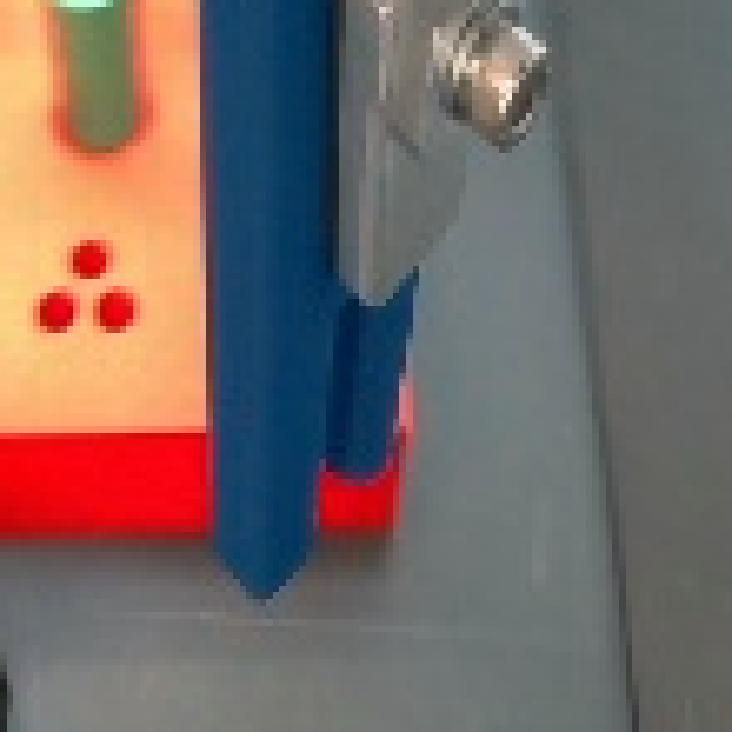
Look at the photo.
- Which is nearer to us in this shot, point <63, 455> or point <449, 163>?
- Of point <63, 455> and point <449, 163>, the one in front from the camera's view is point <449, 163>.
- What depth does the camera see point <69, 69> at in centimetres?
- From the lens, point <69, 69> is about 36.4 centimeters away.
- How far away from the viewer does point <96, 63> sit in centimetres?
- The distance from the camera to point <96, 63> is 36.1 centimeters.
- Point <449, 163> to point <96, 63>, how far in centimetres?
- The actual distance between point <449, 163> and point <96, 63> is close to 25.6 centimeters.
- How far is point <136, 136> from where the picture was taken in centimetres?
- Relative to the camera, point <136, 136> sits at a depth of 39.0 centimeters.
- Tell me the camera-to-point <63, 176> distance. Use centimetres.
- The range from the camera to point <63, 176> is 37.7 centimeters.
